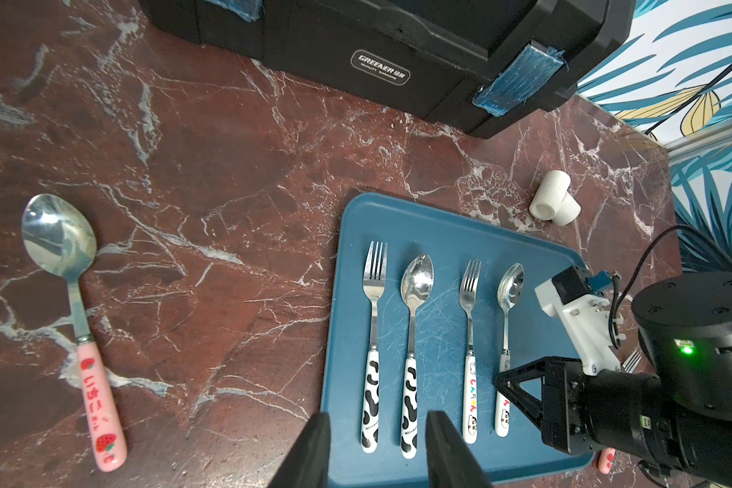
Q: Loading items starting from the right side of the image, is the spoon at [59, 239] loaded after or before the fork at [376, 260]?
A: After
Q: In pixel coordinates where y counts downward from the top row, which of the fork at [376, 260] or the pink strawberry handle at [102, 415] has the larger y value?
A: The pink strawberry handle
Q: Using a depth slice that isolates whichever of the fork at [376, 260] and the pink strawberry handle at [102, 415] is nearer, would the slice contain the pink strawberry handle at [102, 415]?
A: Yes
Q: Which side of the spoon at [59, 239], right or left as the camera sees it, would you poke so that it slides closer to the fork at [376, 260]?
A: Left
